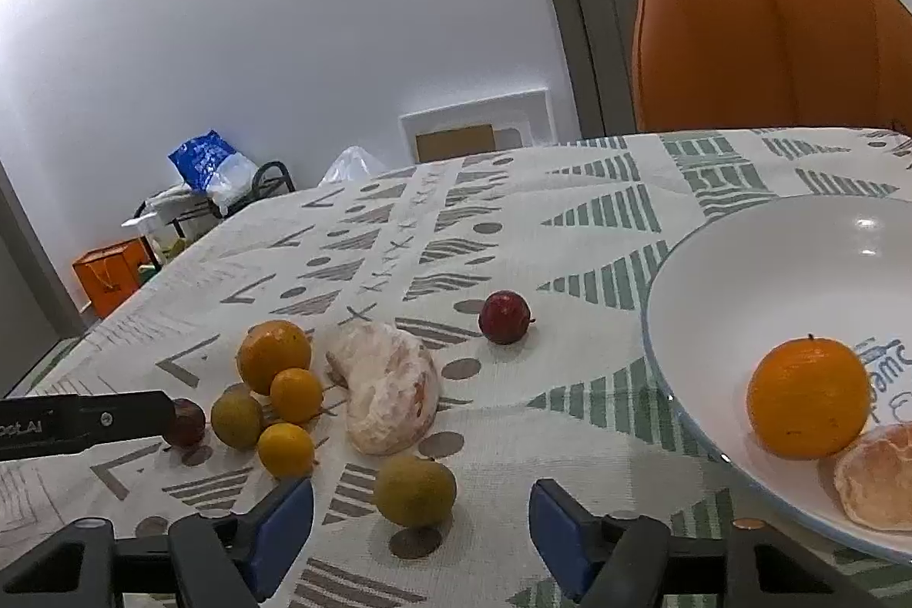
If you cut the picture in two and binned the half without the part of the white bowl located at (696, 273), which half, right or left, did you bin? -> Left.
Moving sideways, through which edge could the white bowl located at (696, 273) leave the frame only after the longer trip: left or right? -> Left.
